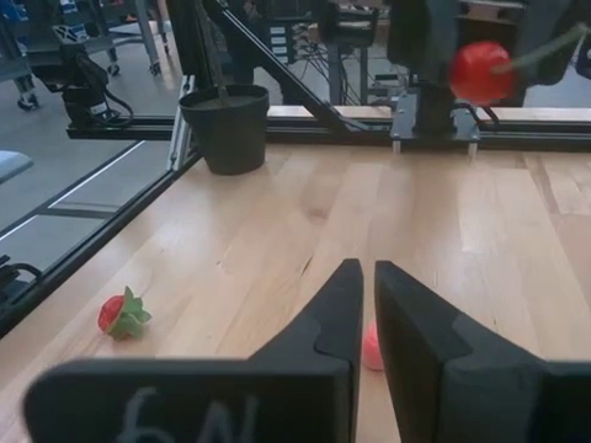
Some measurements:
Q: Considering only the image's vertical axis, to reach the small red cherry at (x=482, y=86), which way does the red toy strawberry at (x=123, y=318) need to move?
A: up
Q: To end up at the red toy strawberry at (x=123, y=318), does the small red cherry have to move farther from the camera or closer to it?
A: farther
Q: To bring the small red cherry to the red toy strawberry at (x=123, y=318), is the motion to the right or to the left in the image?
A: left
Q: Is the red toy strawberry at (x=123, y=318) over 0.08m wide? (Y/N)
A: N
